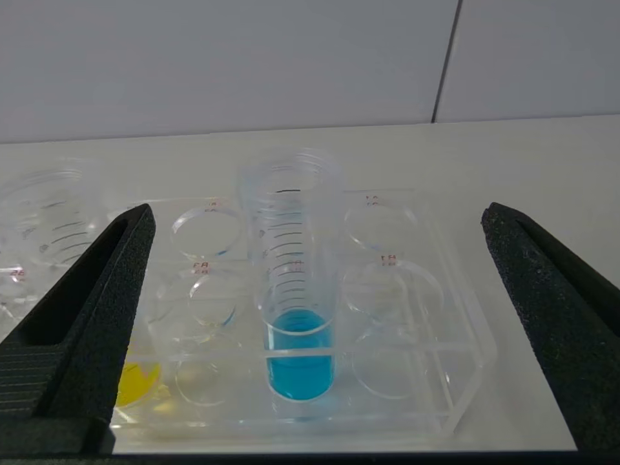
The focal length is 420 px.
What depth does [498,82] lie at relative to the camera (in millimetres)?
352

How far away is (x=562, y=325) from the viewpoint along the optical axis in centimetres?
8.7

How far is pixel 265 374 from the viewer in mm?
209

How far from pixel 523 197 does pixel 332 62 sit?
6.90 inches

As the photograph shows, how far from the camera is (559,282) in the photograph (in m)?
0.089

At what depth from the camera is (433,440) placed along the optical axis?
0.628ft

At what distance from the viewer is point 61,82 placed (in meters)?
0.321

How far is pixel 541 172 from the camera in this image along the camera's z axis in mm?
328

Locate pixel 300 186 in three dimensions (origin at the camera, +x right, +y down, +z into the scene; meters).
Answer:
(-0.008, -0.035, 0.314)

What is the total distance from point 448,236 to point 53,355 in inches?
9.92

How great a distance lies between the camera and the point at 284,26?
304 mm

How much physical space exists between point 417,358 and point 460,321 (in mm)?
34

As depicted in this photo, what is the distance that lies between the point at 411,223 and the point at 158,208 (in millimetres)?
179

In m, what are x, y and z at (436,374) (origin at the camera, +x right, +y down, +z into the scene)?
(0.063, 0.071, 0.211)

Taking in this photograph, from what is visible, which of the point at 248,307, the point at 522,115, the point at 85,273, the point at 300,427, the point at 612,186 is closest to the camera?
the point at 85,273

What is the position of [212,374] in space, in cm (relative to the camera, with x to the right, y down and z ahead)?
(-4.9, 7.2, 20.7)

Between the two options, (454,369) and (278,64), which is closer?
(454,369)

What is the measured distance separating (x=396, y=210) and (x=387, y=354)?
114 millimetres

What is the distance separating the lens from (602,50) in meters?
0.339

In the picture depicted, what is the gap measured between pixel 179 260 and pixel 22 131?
22.0cm

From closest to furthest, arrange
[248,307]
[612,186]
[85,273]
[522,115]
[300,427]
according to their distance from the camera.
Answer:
[85,273] → [300,427] → [248,307] → [612,186] → [522,115]

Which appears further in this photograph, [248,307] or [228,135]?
[228,135]

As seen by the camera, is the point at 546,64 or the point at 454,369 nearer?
the point at 454,369
